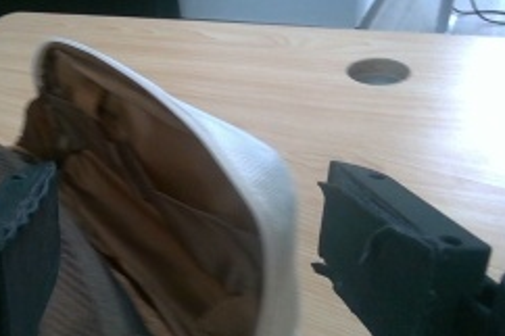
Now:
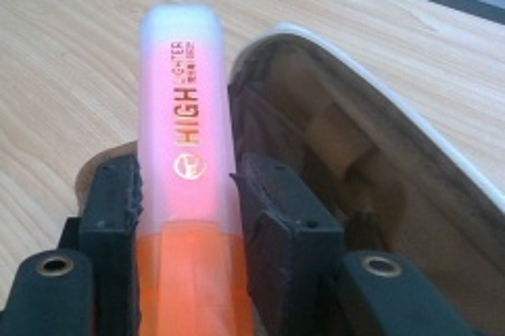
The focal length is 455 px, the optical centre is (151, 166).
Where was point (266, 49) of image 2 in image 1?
[46, 61]
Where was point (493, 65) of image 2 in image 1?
[253, 50]
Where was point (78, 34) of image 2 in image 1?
out of view
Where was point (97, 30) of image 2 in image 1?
out of view
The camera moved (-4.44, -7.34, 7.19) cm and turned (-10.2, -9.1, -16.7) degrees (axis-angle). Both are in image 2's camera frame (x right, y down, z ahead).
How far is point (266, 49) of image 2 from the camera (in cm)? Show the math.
In image 1: (46, 61)
Lens distortion: small
With the camera's turn undone = (46, 61) rotated by (10.2, 9.1, 16.7) degrees = (163, -42)
Parallax in x = 163 - 266 = -103 px
Pixels from centre = 163 - 151 = 12 px
Depth = (focal length * move right - pixels from centre * move ahead) / parallax = (455 * (-4.44) - 12 * 7.19) / (-103) = (-2020.2 - 86.28) / (-103) = -2106.48 / (-103) = 20.5 cm
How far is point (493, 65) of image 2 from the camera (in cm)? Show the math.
In image 1: (253, 50)
Lens distortion: small
With the camera's turn undone = (253, 50) rotated by (10.2, 9.1, 16.7) degrees = (386, 1)
Parallax in x = 386 - 493 = -107 px
Pixels from centre = 386 - 151 = 235 px
Depth = (focal length * move right - pixels from centre * move ahead) / parallax = (455 * (-4.44) - 235 * 7.19) / (-107) = (-2020.2 - 1689.65) / (-107) = -3709.85 / (-107) = 34.7 cm
